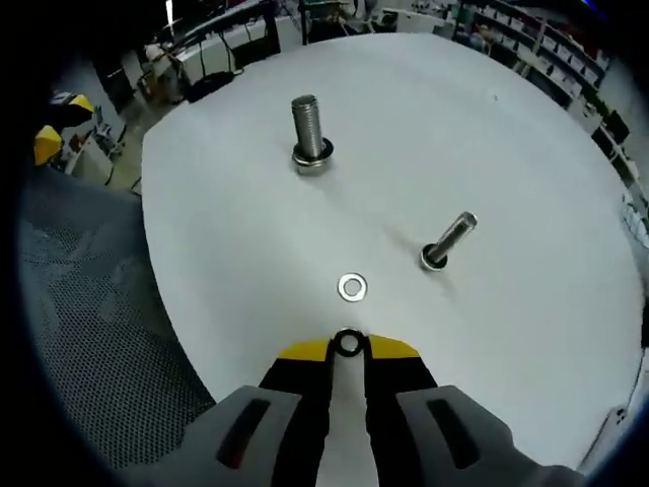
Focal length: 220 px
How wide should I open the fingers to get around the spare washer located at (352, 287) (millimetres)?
20
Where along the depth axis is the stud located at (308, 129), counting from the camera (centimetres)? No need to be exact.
14
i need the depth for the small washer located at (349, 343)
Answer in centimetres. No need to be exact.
13
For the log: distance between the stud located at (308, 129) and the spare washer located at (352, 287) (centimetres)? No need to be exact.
12
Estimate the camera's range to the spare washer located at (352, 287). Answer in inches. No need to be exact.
6
